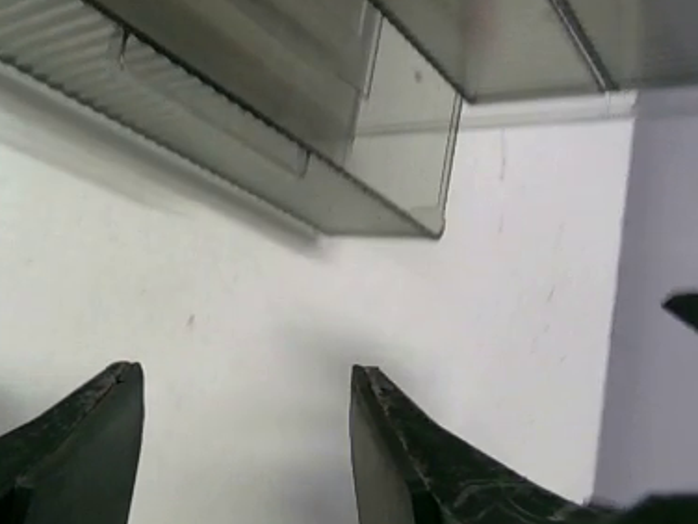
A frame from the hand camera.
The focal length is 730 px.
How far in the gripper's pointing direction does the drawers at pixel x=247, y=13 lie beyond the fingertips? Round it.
0.14m
